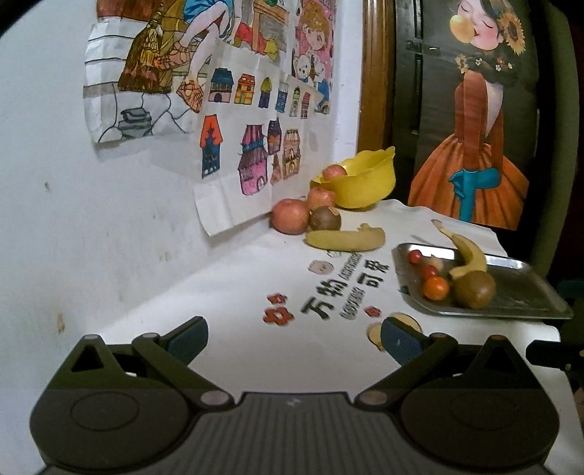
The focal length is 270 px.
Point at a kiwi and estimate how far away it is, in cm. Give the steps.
Pixel: (325, 218)
Edges: (310, 218), (341, 218)
Apparent size = 341 − 310 = 31 px
True size ≈ 5.4 cm
Distance from the camera = focal length × true size ÷ apparent size = 270 × 5.4 ÷ 31 = 47.0 cm
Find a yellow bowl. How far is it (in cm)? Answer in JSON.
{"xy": [369, 180], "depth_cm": 56.0}
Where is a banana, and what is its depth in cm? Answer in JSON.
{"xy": [368, 238], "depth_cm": 42.7}
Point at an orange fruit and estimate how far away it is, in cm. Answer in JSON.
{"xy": [434, 289], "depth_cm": 30.4}
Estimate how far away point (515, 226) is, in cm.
92.7
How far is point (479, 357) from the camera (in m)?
0.070
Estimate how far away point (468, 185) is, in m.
0.903
